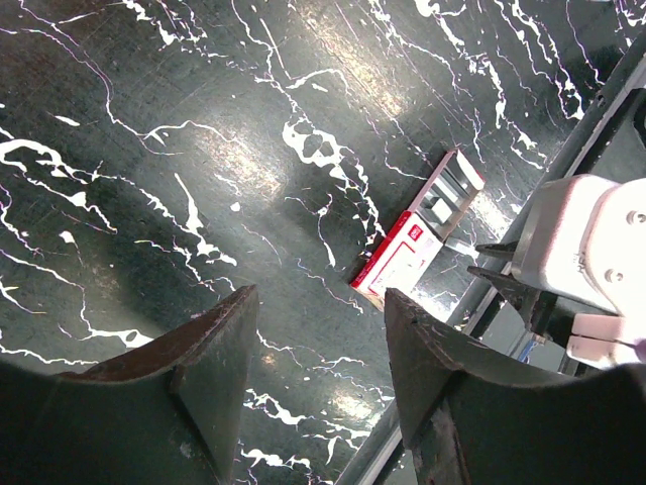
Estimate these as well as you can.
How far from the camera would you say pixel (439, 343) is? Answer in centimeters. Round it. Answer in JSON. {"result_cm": 9}
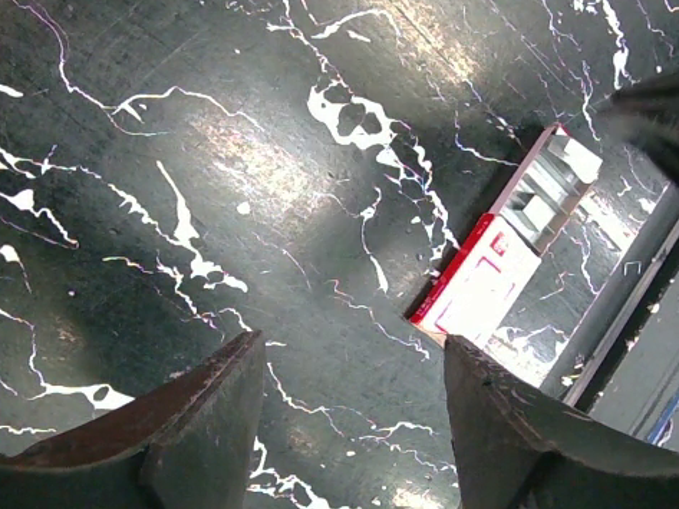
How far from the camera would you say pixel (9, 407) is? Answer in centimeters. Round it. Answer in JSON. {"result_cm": 22}
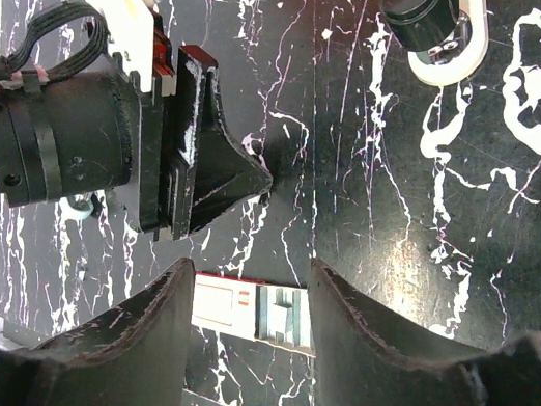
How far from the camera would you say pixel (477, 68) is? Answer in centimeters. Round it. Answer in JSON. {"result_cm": 21}
